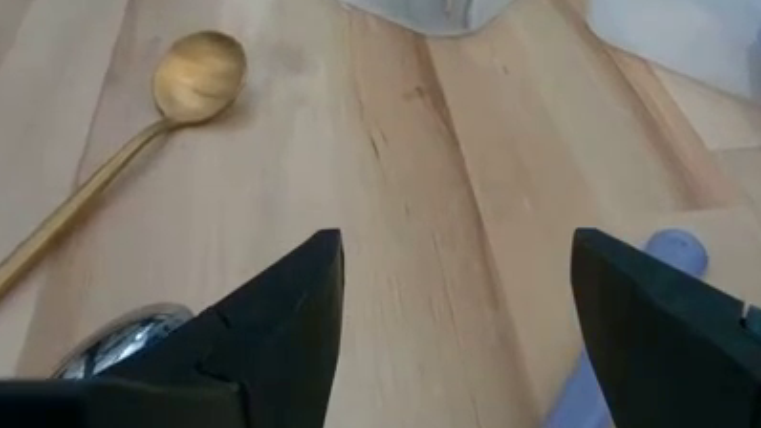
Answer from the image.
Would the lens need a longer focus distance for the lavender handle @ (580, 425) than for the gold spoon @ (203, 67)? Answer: No.
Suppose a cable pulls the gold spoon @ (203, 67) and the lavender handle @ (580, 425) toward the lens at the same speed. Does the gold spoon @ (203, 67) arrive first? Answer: No.
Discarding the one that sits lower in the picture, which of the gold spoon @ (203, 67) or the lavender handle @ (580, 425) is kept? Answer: The gold spoon.
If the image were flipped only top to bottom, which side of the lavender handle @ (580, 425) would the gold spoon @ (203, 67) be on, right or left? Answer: Left.
